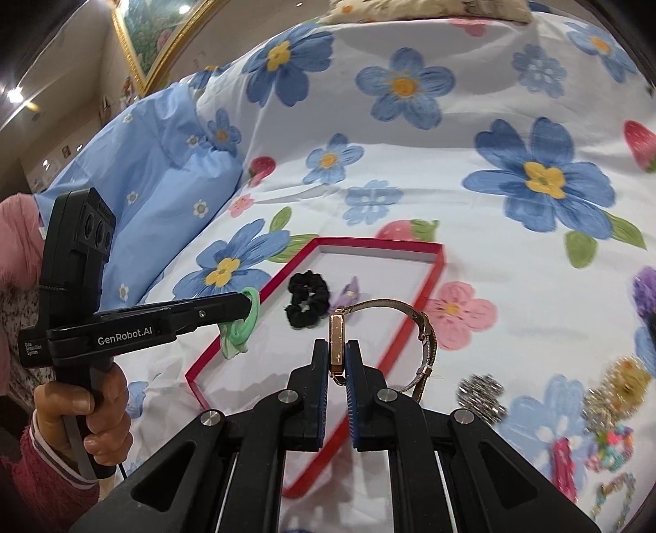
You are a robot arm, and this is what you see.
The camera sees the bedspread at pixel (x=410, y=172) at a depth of 403 millimetres.
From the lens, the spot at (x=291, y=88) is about 433 millimetres away.
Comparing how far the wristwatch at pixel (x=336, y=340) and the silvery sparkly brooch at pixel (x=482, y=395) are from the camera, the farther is the silvery sparkly brooch.
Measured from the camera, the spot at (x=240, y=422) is 67 millimetres away.
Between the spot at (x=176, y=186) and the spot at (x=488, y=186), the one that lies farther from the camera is the spot at (x=176, y=186).
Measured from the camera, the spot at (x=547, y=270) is 199 millimetres away.
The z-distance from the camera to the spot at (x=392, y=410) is 70 millimetres.
